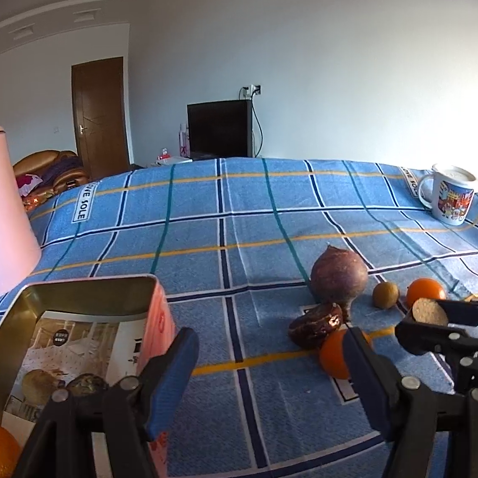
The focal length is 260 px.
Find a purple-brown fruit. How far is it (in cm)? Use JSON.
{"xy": [340, 271], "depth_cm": 19.6}
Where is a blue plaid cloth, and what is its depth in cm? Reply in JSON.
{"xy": [270, 440], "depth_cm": 12.3}
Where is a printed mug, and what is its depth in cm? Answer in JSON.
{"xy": [452, 195], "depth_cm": 35.6}
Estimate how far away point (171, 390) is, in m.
0.08
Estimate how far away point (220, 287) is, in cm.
23.3
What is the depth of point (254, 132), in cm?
160.8
